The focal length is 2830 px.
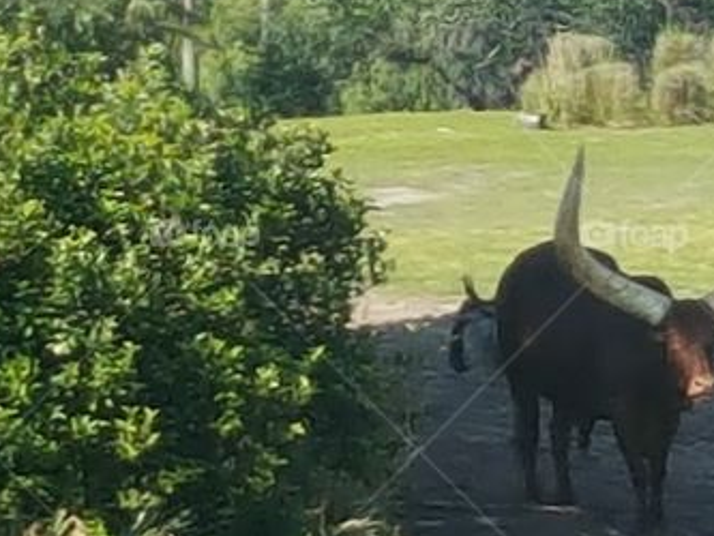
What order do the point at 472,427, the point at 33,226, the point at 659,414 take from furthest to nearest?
the point at 472,427 > the point at 659,414 > the point at 33,226

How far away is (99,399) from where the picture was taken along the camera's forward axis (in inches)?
428

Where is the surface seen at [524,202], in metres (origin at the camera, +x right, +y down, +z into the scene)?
(1.68, -0.66, 28.53)

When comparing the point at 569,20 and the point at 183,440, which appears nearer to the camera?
the point at 183,440

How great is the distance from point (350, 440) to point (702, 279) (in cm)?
1028

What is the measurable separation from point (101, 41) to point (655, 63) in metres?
25.1

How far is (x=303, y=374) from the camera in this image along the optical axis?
11.4m

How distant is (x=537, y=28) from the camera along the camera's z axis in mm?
58168

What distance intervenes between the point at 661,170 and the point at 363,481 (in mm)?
20578

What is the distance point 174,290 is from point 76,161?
27.2 inches

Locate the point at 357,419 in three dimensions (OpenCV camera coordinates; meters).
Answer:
(0.00, 0.63, 11.92)

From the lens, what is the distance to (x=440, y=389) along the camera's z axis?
55.1 ft

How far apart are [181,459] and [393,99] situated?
43.4m

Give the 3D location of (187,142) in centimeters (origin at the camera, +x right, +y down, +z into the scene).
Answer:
(-70, -52, 1185)

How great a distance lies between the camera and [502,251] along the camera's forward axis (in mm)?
23833

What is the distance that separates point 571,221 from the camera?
1282 centimetres

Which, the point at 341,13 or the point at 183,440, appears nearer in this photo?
the point at 183,440

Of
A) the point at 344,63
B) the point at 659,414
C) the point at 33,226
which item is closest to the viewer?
the point at 33,226

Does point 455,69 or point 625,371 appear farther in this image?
point 455,69

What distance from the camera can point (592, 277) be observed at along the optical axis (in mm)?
12901

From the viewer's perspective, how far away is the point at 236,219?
38.3 feet

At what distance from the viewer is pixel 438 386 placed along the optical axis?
16847 millimetres

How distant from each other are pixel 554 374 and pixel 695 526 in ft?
3.28
